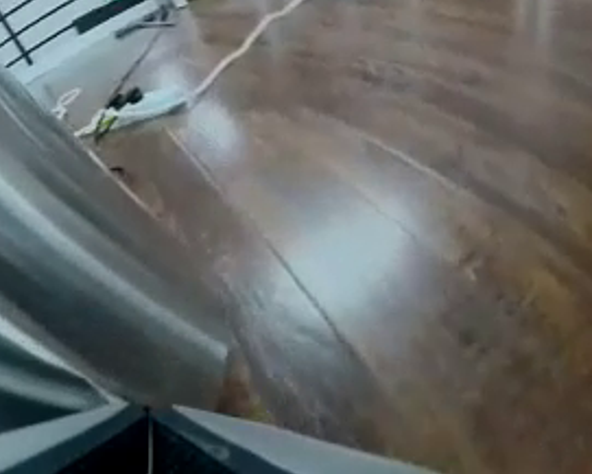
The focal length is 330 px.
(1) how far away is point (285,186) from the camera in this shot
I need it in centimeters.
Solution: I'd estimate 35.2cm.
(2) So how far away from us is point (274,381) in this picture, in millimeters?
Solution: Around 217mm.
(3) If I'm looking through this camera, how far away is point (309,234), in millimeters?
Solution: 302mm from the camera.
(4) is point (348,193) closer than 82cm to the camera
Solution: yes
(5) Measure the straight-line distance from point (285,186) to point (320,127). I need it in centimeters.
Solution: Best guess: 11.2cm.
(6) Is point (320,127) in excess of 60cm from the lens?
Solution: no
